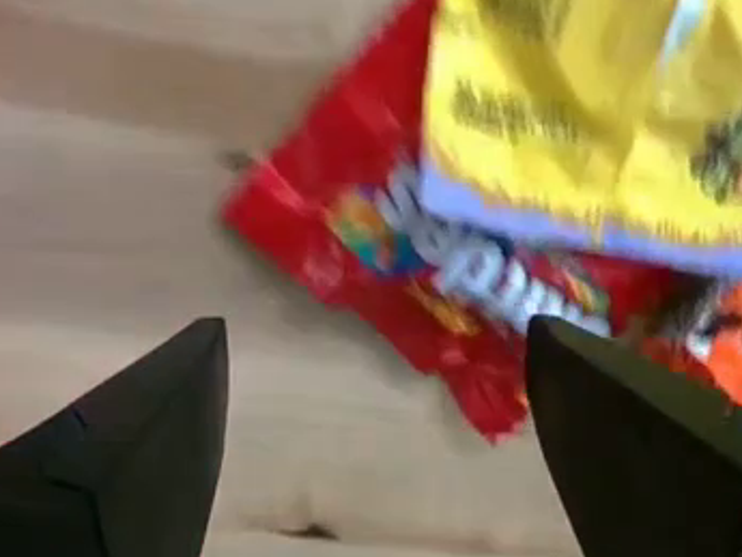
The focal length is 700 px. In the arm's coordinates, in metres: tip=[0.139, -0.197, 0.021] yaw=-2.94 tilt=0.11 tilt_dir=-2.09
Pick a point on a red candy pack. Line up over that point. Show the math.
Red candy pack: at (448, 287)
Going straight down, the gripper lands at: (364, 282)
Offset right in the image ≈ 0.015 m
Offset up in the image ≈ 0.001 m
Image right, in the arm's axes = (cos(yaw), sin(yaw)) = (cos(-2.94), sin(-2.94)) = (-0.980, -0.200)
Image up, in the arm's axes = (-sin(yaw), cos(yaw)) = (0.200, -0.980)
Move = offset right · image right + offset up · image up = 0.015 · (-0.980, -0.200) + 0.001 · (0.200, -0.980) = (-0.014, -0.004) m
Goal = tip + move = (0.139, -0.197) + (-0.014, -0.004) = (0.125, -0.201) m
Length of the move = √((-0.014)² + (-0.004)²) = 0.015 m
Lined up to begin with (within 0.02 m)? 0.015 < 0.02, so yes
